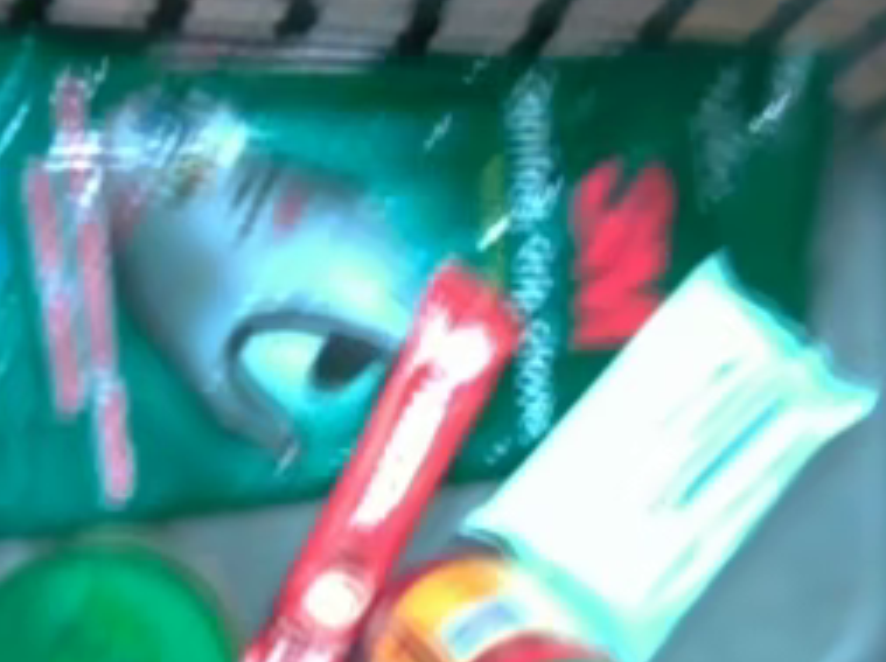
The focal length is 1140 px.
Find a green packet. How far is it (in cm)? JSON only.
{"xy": [138, 232], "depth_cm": 30.9}
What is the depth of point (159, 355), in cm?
32.0
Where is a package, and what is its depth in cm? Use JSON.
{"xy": [635, 499], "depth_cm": 35.7}
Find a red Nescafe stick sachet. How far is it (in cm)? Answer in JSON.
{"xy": [464, 331], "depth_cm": 34.6}
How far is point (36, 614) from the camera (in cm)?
25.9
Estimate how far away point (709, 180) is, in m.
0.370
